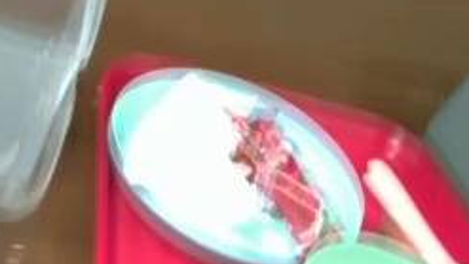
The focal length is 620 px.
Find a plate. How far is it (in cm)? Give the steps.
Pixel: (185, 143)
Endpoints: (119, 93), (320, 237)
Apparent size = √((320 − 119)² + (237 − 93)²) = 247 px
Actual size ≈ 16.7 cm
Distance from the camera = focal length × actual size / apparent size = 620 × 16.7 / 247 = 41.9 cm
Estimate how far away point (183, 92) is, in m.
0.468
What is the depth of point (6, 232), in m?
0.325
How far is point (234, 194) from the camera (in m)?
0.414
